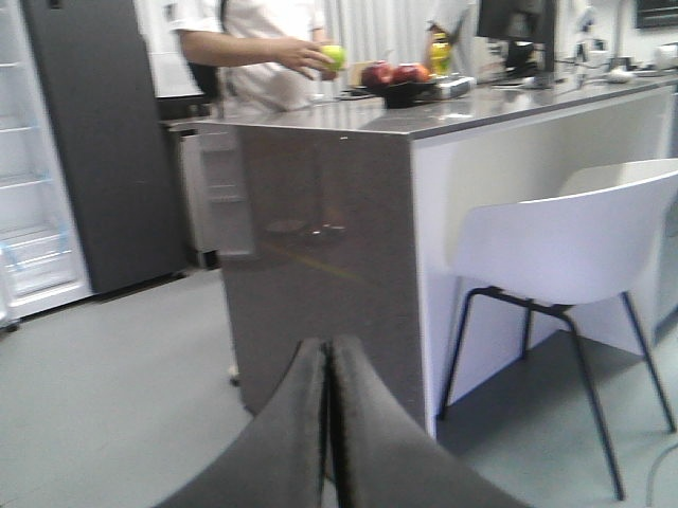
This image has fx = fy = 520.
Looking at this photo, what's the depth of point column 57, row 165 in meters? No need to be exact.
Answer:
2.5 m
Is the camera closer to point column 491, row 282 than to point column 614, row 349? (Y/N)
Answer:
Y
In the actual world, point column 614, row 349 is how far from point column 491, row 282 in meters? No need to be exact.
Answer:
0.8 m
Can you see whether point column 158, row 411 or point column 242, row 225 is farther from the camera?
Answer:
Point column 158, row 411
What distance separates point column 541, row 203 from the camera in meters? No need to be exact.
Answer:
1.1 m
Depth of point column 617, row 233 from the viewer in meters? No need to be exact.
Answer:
1.2 m
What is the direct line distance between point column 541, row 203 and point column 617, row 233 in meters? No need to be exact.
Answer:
0.2 m
